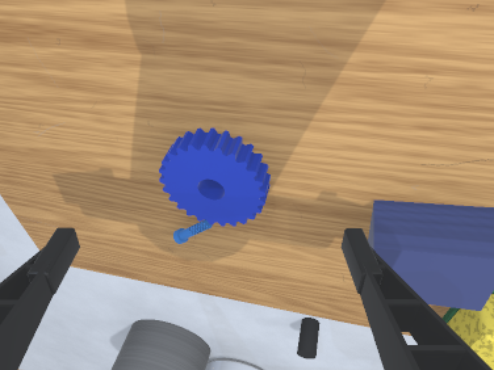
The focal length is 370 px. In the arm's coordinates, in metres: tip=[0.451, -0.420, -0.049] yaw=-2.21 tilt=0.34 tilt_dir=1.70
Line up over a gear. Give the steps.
Gear: at (221, 167)
Spot straight below the gripper: (232, 180)
Error right in the picture ≈ -0.005 m
Error up in the picture ≈ 0.007 m
Picture right, in the arm's axes = (cos(yaw), sin(yaw)) = (cos(-2.21), sin(-2.21)) = (-0.597, -0.803)
Picture up, in the arm's axes = (-sin(yaw), cos(yaw)) = (0.803, -0.597)
Move = error right × picture right + error up × picture up = -0.005 × (-0.597, -0.803) + 0.007 × (0.803, -0.597) = (0.009, 0.000) m
Goal = tip + move = (0.451, -0.420) + (0.009, 0.000) = (0.460, -0.420) m
Distance to move = √(0.009² + 0.000²) = 0.009 m
Lined up before the move (within 0.02 m)? 0.009 < 0.02, so yes
